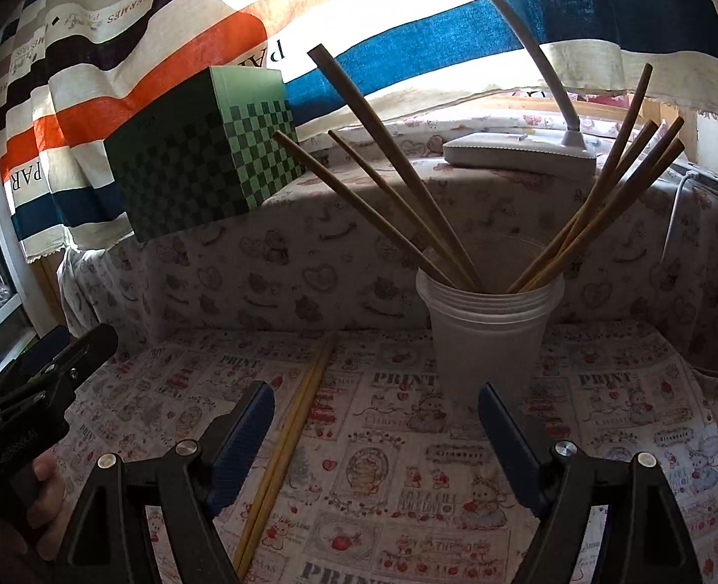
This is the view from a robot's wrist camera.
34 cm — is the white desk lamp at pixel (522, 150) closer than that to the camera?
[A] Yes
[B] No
A
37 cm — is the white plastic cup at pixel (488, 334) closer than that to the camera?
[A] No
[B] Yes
B
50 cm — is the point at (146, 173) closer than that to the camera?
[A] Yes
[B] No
A
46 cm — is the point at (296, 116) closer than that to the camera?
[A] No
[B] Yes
B
